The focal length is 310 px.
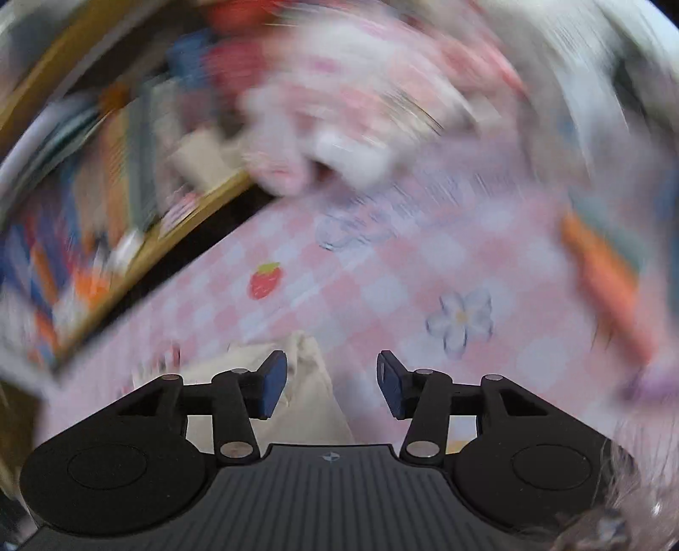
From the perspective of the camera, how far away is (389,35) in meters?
0.212

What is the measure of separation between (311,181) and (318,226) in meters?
0.055

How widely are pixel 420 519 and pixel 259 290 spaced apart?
25.3 cm

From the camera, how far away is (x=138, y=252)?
0.382m

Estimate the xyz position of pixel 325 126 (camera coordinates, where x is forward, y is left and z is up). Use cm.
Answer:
(25.0, 0.2, 13.6)

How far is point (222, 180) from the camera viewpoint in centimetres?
35.3

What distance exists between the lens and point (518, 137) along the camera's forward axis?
0.238 meters

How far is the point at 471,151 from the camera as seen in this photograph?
0.839ft

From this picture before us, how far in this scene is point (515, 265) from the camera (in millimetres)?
183

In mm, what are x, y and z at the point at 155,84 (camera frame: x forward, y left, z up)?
(287, 210, 243)

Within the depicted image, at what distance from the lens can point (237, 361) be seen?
0.241m

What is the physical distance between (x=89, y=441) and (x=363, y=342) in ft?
0.572

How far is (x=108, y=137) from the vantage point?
0.306 metres

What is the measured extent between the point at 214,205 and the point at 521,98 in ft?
1.206

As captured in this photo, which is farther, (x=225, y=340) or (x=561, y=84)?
(x=225, y=340)

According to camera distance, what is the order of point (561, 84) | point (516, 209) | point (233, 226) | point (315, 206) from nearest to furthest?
point (561, 84) < point (516, 209) < point (315, 206) < point (233, 226)

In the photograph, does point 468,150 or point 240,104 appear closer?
point 468,150

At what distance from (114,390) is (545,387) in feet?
1.358

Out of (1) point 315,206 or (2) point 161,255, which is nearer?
(1) point 315,206

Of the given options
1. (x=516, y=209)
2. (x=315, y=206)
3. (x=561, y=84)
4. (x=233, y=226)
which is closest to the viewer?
(x=561, y=84)

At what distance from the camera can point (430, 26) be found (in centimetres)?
29.1

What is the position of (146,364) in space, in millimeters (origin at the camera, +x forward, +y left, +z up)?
(301, 200, -89)

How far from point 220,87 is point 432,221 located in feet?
0.956
